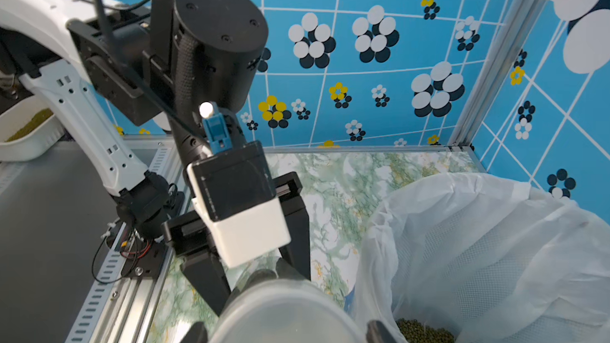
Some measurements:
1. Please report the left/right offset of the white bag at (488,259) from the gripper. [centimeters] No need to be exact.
Right by 25 cm
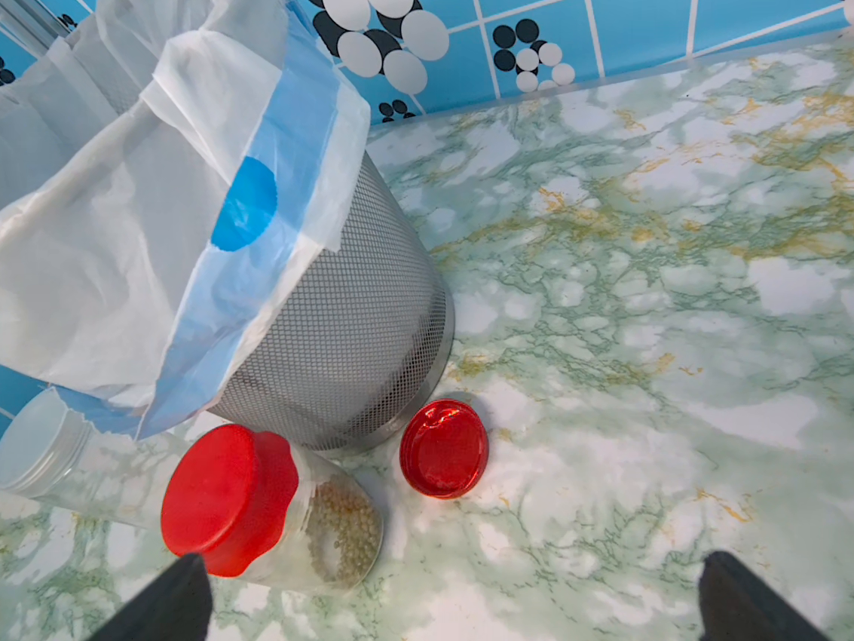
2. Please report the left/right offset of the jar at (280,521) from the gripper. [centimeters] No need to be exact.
Left by 9 cm
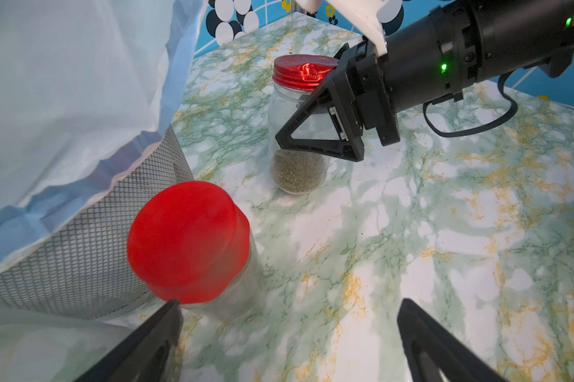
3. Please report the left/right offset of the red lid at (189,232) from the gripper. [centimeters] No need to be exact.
Left by 6 cm
